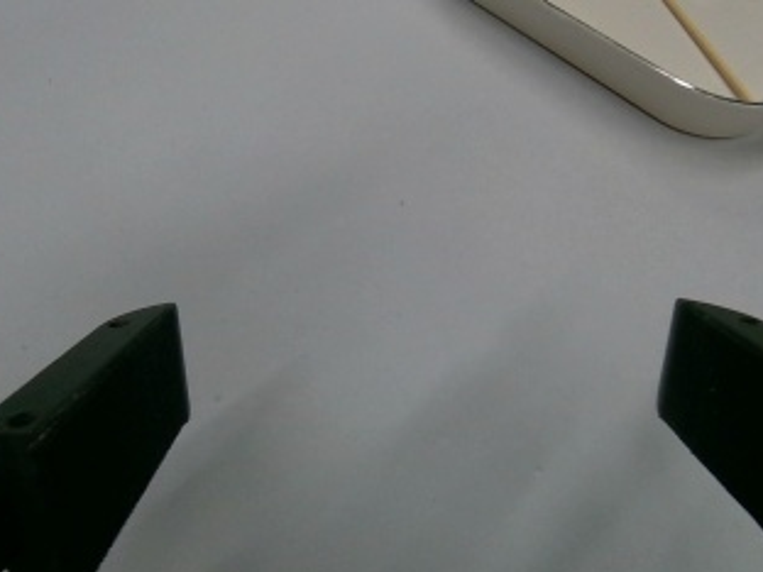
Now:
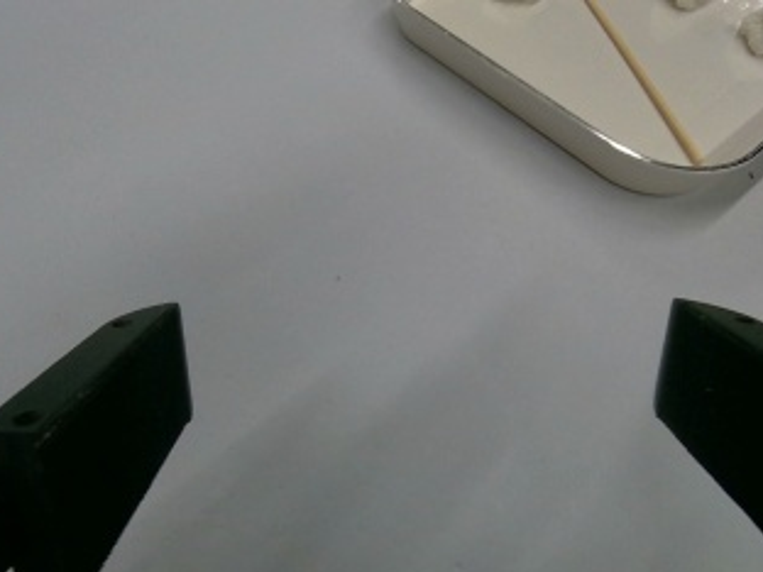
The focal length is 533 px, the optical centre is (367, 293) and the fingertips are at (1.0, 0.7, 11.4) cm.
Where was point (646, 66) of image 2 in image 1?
[695, 21]
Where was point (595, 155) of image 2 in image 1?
[652, 96]
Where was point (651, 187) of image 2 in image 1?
[708, 129]
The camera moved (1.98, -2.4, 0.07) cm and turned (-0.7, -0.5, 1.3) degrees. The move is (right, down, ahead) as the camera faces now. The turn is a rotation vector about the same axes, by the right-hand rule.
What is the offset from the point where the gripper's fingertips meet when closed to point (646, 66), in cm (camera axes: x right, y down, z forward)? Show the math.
Same point in image 1: (695, 21)
Lens distortion: small
Without the rotation = (695, 21) rotated by (0.7, 0.5, -1.3) degrees = (697, 4)
Parallax in y = 4 − 66 = -62 px
Pixels from centre = 4 − 293 = -289 px
Depth = (focal length × move down − pixels from centre × move ahead) ÷ parallax = (533 × (-2.4) − (-289) × 0.07) ÷ (-62) = (-1279.2 − (-20.23)) ÷ (-62) = -1258.97 ÷ (-62) = 20.3 cm
Right of the camera = (x − centre x) × depth ÷ focal length = (646 − 367) × 20.3 ÷ 533 = 10.6 cm
Down from the camera = (y − centre y) × depth ÷ focal length = (66 − 293) × 20.3 ÷ 533 = -8.6 cm
From the fingertips = (right, down, depth) − fingertips = (10.6, -8.6, 20.3) − (1.0, 0.7, 11.4) = (9.6, -9.3, 8.9) cm
Would closing now pinch that exact spot? no
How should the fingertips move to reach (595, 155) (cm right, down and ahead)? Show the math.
Same point in image 1: (652, 96)
Lens distortion: small
Without the rotation = (652, 96) rotated by (0.7, 0.5, -1.3) degrees = (655, 81)
Parallax in y = 81 − 155 = -74 px
Pixels from centre = 81 − 293 = -212 px
Depth = (focal length × move down − pixels from centre × move ahead) ÷ parallax = (533 × (-2.4) − (-212) × 0.07) ÷ (-74) = (-1279.2 − (-14.84)) ÷ (-74) = -1264.36 ÷ (-74) = 17.1 cm
Right of the camera = (x − centre x) × depth ÷ focal length = (595 − 367) × 17.1 ÷ 533 = 7.3 cm
Down from the camera = (y − centre y) × depth ÷ focal length = (155 − 293) × 17.1 ÷ 533 = -4.4 cm
From the fingertips = (right, down, depth) − fingertips = (7.3, -4.4, 17.1) − (1.0, 0.7, 11.4) = (6.3, -5.1, 5.7) cm
Would closing now pinch that exact spot? no
